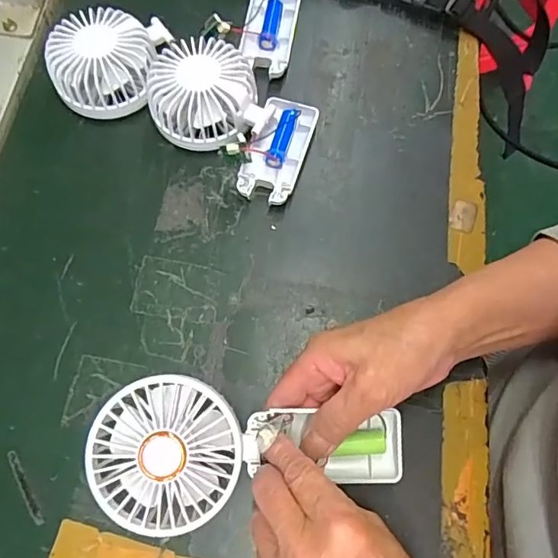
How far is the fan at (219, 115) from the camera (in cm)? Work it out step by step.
Opposite edges: (151, 61), (300, 170)
True size ≈ 14.8 cm
Size in pixels = √((300 - 151)² + (170 - 61)²) = 185 px
Focal length ≈ 490 px
Depth = focal length · true size / size in pixels = 490 · 14.8 / 185 = 39.2 cm
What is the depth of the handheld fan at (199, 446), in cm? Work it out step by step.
Opposite edges: (90, 486), (399, 411)
True size ≈ 19.1 cm
Size in pixels = √((399 - 90)² + (486 - 411)²) = 318 px
Depth = focal length · true size / size in pixels = 490 · 19.1 / 318 = 29.4 cm
